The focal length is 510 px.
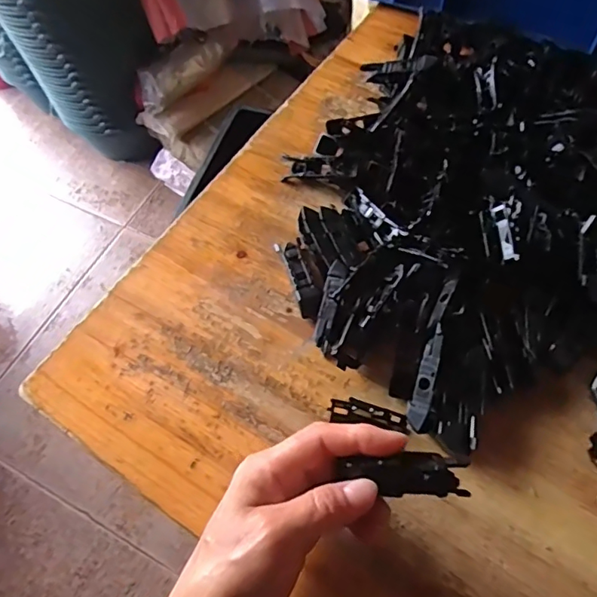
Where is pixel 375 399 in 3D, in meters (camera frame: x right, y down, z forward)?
(0.051, 0.067, 0.337)

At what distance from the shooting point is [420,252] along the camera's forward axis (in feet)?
1.168

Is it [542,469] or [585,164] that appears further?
[585,164]

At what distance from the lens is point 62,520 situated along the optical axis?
100.9cm

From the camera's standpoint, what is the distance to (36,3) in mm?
1030

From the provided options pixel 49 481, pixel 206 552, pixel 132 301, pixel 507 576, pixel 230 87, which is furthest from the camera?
pixel 230 87

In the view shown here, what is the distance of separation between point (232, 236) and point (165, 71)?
0.974 m

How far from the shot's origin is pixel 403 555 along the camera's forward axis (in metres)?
0.289

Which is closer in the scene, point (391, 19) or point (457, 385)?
point (457, 385)

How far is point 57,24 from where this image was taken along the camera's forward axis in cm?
110.3

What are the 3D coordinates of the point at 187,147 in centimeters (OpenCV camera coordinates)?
(-29.0, -39.4, 132.6)

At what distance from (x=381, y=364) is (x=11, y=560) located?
994 mm

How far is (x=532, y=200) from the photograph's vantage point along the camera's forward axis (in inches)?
14.29

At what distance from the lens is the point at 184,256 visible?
39.5 centimetres

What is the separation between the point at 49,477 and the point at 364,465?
100.7 cm

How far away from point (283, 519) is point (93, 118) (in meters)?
1.305

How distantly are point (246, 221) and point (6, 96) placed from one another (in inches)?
68.04

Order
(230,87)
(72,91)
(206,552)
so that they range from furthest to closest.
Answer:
(230,87) > (72,91) > (206,552)

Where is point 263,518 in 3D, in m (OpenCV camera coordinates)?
(-0.016, 0.102, 0.236)

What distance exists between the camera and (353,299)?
1.144ft

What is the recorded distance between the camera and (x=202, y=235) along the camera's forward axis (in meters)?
0.405

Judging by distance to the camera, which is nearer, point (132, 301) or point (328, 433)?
point (328, 433)

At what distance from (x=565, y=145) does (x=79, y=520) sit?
1.038 metres
